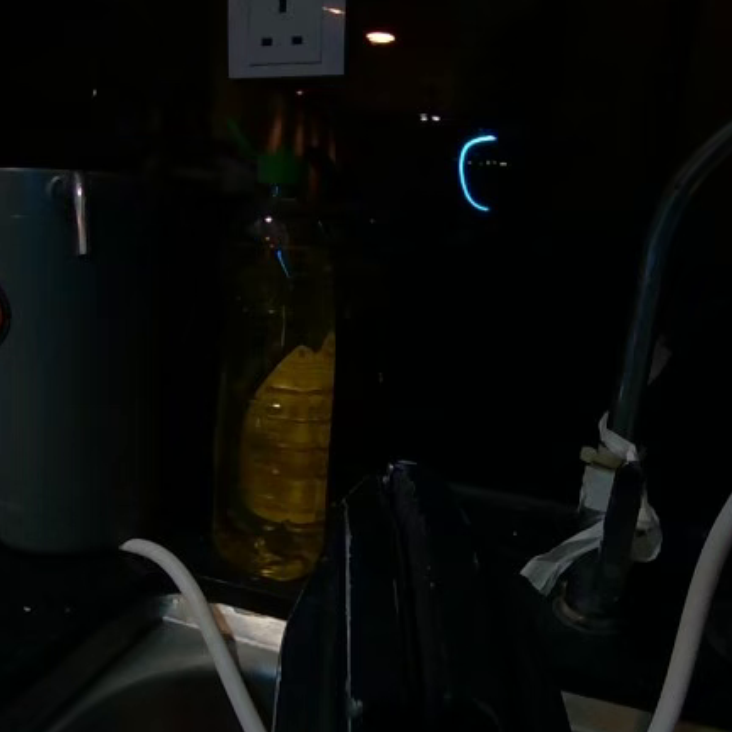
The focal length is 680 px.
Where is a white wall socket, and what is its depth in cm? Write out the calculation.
Pixel: (280, 34)
Edge pixels: (229, 35), (343, 35)
Apparent size = 343 - 229 = 114 px
Physical size ≈ 7.6 cm
Depth = focal length × physical size / apparent size = 680 × 7.6 / 114 = 45.3 cm
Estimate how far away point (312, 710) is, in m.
0.07
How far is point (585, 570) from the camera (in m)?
0.36
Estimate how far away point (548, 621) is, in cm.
39.7
